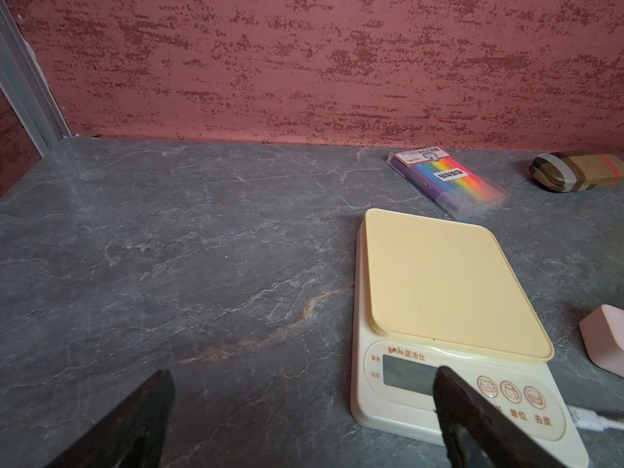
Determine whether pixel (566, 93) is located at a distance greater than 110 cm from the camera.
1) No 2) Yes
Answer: 1
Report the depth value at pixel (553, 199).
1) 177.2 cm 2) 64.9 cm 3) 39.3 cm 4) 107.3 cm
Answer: 3
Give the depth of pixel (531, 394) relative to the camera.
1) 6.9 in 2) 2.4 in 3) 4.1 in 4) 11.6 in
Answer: 1
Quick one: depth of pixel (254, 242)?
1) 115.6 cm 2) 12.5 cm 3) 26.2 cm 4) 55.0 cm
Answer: 3
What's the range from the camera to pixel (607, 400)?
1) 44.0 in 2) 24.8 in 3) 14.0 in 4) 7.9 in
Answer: 4
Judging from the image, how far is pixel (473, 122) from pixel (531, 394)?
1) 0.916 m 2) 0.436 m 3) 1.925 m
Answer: 2
